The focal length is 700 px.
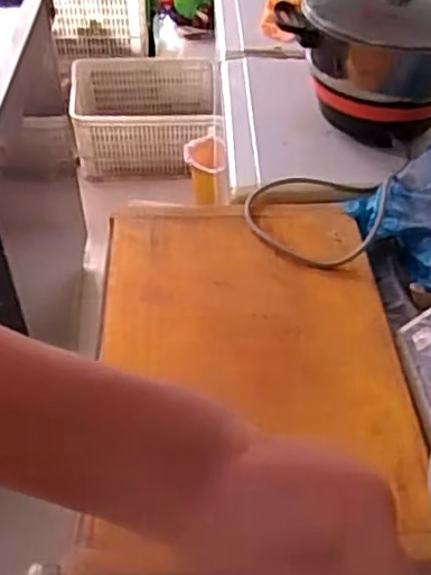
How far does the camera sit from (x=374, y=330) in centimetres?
86.3

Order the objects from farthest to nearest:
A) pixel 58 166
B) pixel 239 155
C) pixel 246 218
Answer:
1. pixel 58 166
2. pixel 239 155
3. pixel 246 218

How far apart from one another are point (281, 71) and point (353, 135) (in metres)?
0.309

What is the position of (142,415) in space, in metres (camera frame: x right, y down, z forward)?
(-0.033, 0.059, 0.319)

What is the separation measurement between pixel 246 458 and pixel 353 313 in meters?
0.629

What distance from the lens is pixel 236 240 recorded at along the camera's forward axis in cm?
102.3

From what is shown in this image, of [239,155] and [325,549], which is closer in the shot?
[325,549]

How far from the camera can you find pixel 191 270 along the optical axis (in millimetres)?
966

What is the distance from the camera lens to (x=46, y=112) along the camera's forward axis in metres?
2.675

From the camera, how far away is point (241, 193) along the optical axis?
1121 mm

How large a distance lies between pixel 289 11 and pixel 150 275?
51.8cm

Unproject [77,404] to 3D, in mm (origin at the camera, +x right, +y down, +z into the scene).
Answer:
(-64, 55, 328)

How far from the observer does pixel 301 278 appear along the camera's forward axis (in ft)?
3.146

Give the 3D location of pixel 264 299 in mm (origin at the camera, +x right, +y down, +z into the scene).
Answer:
(66, 17, 919)

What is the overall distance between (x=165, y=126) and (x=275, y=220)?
170.8cm

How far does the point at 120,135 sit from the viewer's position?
267.5 cm

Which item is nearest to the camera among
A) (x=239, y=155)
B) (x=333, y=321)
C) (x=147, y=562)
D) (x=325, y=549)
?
(x=325, y=549)

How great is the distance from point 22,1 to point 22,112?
2.827 ft

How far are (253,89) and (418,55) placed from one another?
48.1 cm

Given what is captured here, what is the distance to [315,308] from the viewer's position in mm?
904

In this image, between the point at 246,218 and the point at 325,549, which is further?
the point at 246,218

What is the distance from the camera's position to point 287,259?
993 mm

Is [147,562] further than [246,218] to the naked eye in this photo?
No
